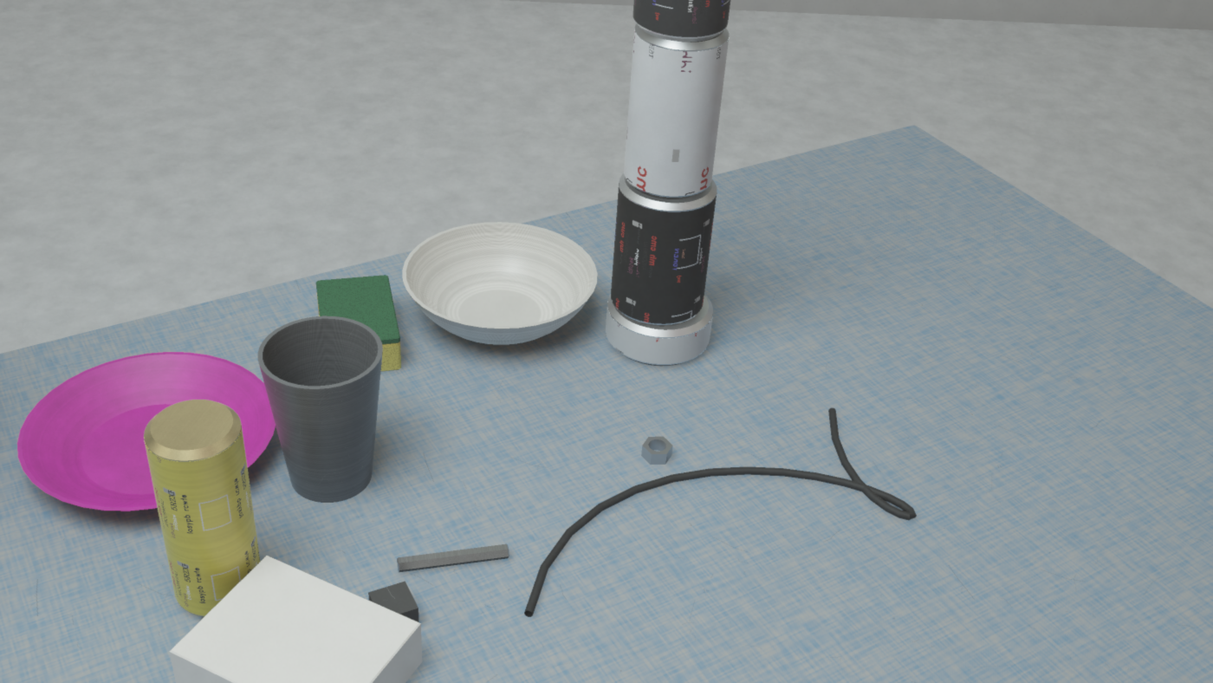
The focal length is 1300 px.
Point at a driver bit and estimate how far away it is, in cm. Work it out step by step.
Position in the image: (452, 557)
Opposite edges: (398, 565), (508, 550)
Size in pixels = sqrt((508 - 398)**2 + (565 - 550)**2) = 111 px
Actual size ~ 7.1 cm
Depth = focal length * actual size / size in pixels = 1300 * 7.1 / 111 = 83.2 cm
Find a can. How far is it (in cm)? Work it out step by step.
Position in the image: (661, 255)
Opposite edges: (614, 247), (709, 254)
Size in pixels = sqrt((709 - 614)**2 + (254 - 247)**2) = 95 px
Actual size ~ 7.2 cm
Depth = focal length * actual size / size in pixels = 1300 * 7.2 / 95 = 98.5 cm
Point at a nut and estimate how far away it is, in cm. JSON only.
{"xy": [659, 446], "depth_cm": 94.3}
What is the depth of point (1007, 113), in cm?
312.0
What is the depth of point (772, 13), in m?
3.552
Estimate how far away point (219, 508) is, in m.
0.743
